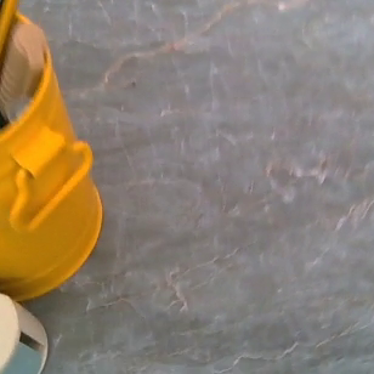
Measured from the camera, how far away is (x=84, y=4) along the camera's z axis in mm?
385

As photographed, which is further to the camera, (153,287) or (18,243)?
(153,287)

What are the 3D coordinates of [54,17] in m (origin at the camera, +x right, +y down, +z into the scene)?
(-0.106, -0.135, 0.377)

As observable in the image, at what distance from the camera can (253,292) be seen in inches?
9.82

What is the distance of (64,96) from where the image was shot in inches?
12.97

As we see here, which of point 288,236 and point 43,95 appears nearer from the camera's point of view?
point 43,95

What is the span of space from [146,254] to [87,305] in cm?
4.0

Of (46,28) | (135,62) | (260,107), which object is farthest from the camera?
(46,28)

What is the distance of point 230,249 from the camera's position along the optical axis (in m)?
0.263

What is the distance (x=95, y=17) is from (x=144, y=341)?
0.257 meters

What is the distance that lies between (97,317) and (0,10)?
150mm

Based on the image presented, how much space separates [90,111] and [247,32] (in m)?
0.136

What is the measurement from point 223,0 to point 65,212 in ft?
0.810

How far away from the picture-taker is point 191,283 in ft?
0.831

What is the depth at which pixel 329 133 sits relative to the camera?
1.000ft

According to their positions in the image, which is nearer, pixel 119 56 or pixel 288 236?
pixel 288 236

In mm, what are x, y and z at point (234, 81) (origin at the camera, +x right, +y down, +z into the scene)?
(34, -74, 332)

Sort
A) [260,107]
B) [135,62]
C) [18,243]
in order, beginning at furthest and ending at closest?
[135,62]
[260,107]
[18,243]

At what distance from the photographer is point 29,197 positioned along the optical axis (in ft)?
0.613

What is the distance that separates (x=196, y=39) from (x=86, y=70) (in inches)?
3.34

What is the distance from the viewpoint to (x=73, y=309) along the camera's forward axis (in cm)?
24.8

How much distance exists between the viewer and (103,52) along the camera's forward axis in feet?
1.157

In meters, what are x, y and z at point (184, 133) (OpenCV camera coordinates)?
(-0.001, -0.035, 0.308)
